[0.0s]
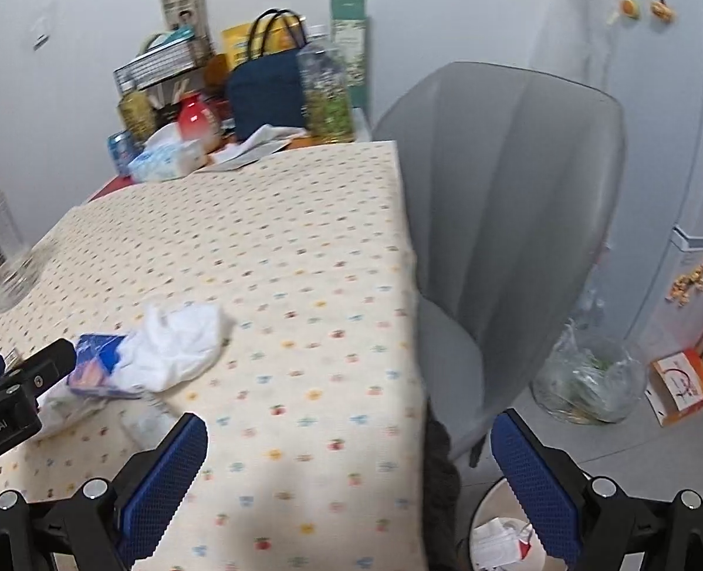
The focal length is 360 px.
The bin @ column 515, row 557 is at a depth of 476 millimeters.
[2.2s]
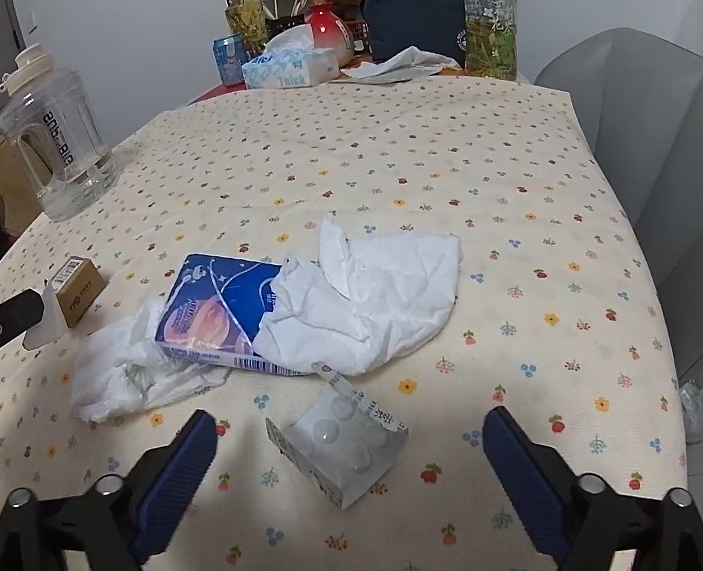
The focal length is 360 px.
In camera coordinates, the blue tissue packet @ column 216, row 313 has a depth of 151 millimeters.
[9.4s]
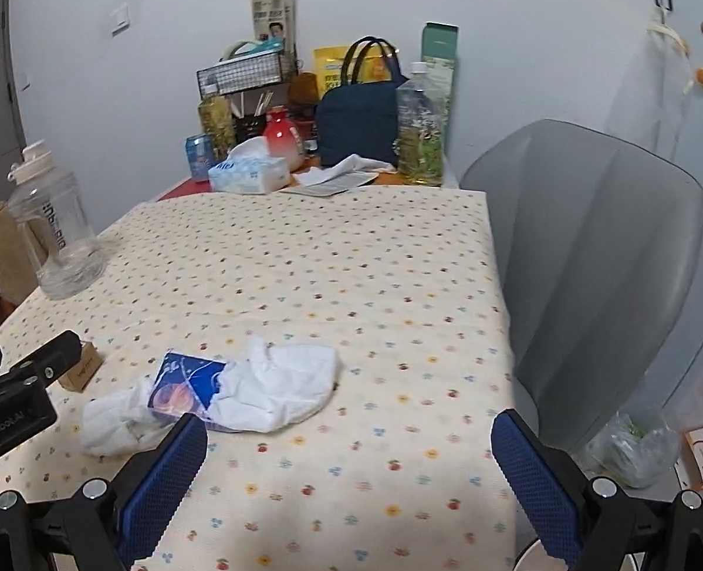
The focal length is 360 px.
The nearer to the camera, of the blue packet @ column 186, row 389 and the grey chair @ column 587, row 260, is the blue packet.
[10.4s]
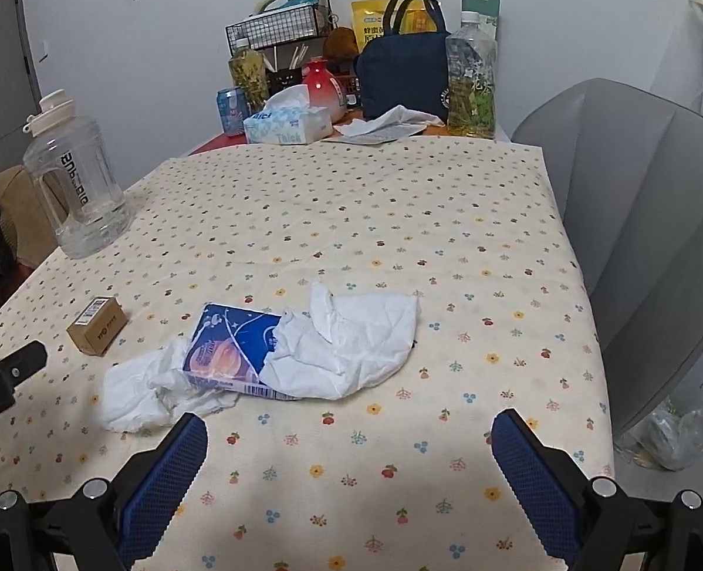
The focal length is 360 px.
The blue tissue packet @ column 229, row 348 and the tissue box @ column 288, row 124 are 471 millimeters apart.
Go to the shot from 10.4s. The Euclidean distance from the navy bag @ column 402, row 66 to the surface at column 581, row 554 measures 707 millimeters.
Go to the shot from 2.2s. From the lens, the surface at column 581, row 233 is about 199 millimeters away.
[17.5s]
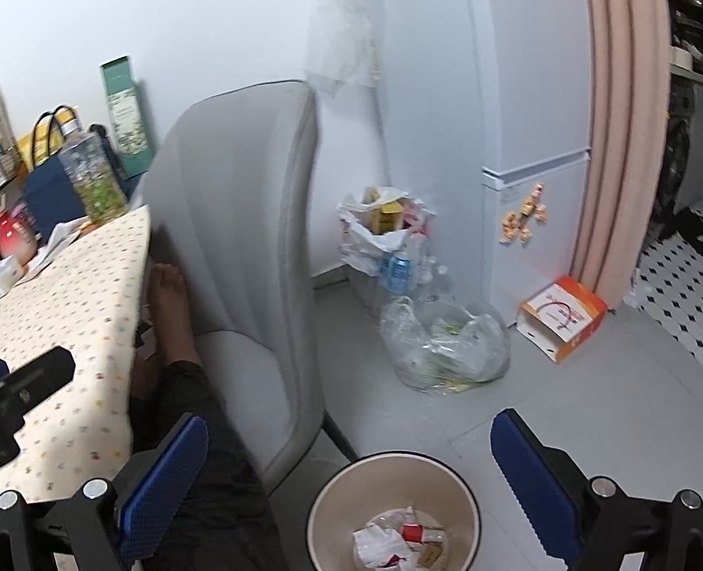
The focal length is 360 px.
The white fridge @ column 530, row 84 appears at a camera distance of 660 millimeters.
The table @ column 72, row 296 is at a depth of 399 millimeters.
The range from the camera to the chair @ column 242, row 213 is 537 millimeters.
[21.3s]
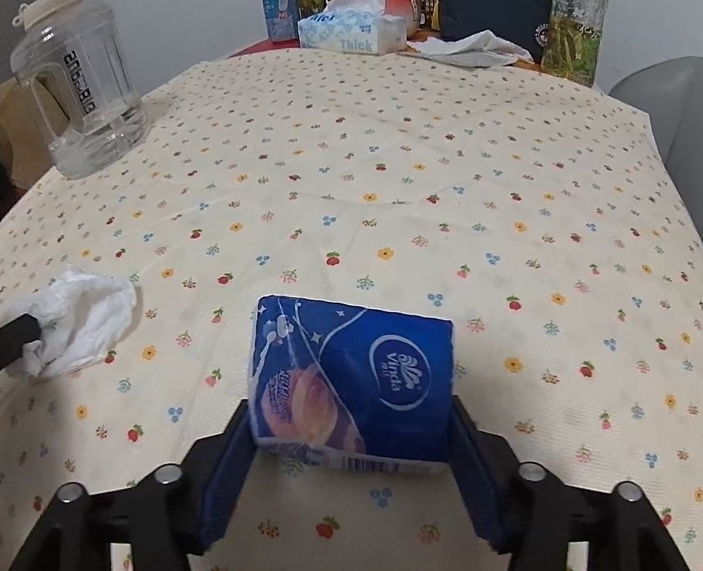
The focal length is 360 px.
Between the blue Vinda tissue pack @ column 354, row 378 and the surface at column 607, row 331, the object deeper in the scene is the surface at column 607, row 331.
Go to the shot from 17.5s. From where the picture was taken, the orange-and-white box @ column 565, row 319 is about 997 millimeters away.
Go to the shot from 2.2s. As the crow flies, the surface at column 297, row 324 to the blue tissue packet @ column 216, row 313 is 38 millimeters.
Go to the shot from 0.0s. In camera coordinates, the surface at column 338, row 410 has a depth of 213 millimeters.
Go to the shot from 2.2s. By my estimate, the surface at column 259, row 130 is 380 millimeters from the camera.
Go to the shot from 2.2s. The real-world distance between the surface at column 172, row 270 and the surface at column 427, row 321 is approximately 171 millimeters.
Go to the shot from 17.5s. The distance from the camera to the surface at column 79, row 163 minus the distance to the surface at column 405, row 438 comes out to -408 millimeters.
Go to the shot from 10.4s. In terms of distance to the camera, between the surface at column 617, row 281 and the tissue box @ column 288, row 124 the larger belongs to the tissue box @ column 288, row 124.
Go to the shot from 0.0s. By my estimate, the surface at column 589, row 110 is 346 millimeters from the camera.
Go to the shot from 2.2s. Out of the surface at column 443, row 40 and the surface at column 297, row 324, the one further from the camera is the surface at column 443, row 40.
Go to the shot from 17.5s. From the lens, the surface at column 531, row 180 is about 815 millimeters away.
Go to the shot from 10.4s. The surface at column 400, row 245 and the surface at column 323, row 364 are 156 millimeters apart.
